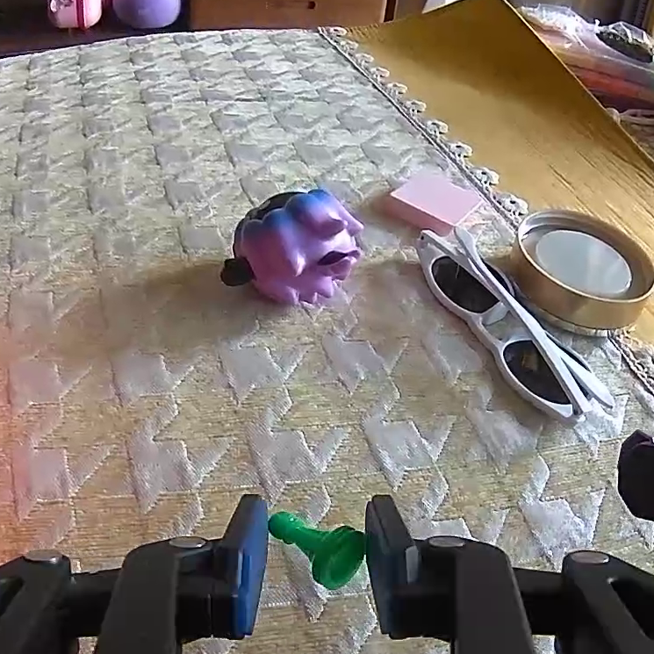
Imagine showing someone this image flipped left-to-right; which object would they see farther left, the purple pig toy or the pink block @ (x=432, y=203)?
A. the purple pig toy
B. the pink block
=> B
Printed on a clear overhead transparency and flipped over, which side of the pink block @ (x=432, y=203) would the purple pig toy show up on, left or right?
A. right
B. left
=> A
